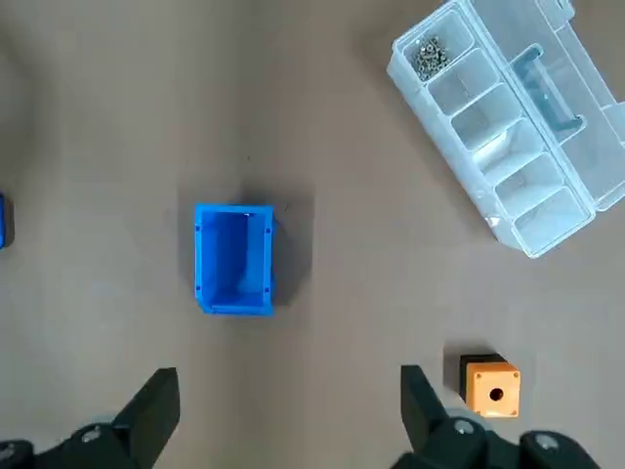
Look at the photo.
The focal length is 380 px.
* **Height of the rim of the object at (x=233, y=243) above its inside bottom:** 80 mm
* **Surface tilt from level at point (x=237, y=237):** 9 deg
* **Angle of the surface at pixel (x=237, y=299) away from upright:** 17 deg
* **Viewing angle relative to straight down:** 7 deg
